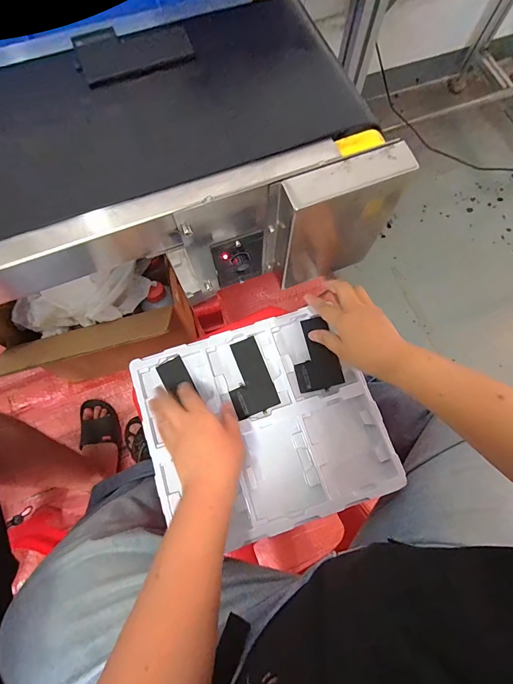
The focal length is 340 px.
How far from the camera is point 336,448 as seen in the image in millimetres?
477

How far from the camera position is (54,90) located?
0.324 m

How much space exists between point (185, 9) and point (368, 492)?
1.997 ft

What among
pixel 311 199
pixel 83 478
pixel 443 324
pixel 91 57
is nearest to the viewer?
pixel 311 199

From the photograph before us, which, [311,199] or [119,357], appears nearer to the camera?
[311,199]

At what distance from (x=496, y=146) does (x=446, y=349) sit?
0.866 m

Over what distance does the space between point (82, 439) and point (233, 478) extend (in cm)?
75.7

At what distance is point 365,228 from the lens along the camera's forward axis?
1.153m

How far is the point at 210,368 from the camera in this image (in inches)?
19.56

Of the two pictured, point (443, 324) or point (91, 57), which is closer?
point (91, 57)

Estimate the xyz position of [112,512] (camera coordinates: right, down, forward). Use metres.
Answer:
(-0.214, 0.254, 0.502)

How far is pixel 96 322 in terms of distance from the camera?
0.725 meters

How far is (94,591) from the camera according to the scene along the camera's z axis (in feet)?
1.263

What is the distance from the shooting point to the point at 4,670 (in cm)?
36.7

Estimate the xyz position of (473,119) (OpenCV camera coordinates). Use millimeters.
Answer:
(829, -850, 1287)

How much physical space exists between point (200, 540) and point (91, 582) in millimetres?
205

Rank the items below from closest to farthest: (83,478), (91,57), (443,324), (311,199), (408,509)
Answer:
(311,199)
(91,57)
(408,509)
(83,478)
(443,324)

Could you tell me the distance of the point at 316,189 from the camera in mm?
296

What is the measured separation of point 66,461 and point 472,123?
1.775 metres

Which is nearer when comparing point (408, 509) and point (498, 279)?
point (408, 509)

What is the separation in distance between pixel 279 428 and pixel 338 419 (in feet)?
0.288

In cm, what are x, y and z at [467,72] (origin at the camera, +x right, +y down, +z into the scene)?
(79.8, -102.0, 127.7)

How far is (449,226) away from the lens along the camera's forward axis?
1.167 m
